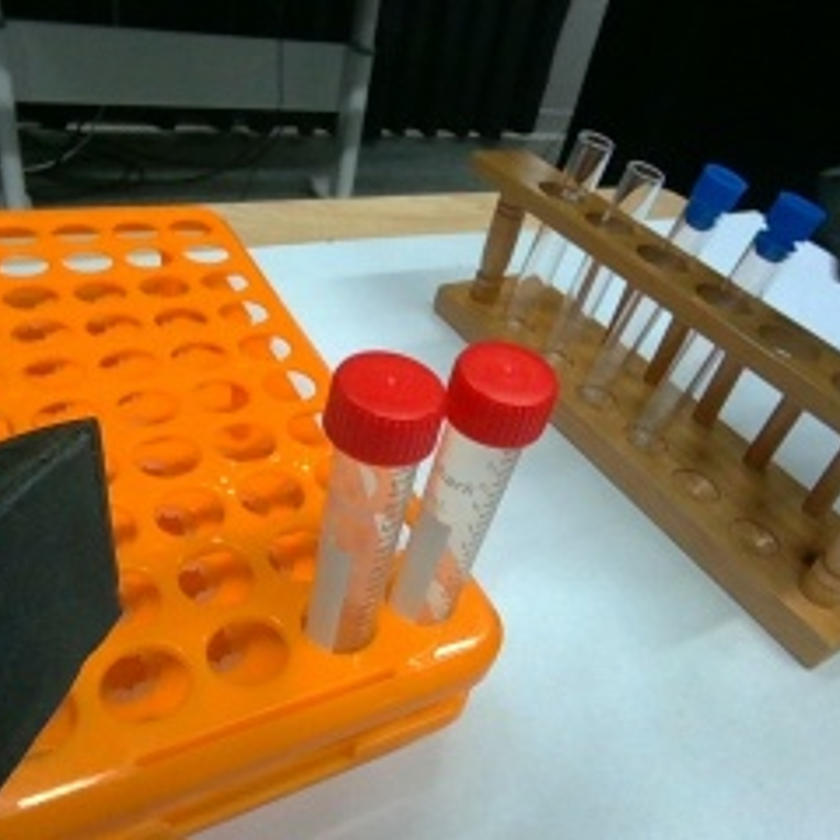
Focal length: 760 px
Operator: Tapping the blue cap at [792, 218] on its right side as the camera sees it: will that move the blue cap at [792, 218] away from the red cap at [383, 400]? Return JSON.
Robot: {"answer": "no"}
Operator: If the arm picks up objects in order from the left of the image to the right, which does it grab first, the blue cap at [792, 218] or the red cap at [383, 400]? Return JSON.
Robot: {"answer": "the red cap"}
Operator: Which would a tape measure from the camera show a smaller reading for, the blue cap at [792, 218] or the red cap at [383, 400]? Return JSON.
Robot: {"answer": "the red cap"}
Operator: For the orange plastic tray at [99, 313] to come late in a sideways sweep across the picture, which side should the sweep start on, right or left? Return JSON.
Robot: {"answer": "right"}
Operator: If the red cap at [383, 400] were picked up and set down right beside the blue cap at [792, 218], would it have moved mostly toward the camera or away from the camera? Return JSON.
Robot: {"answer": "away from the camera"}
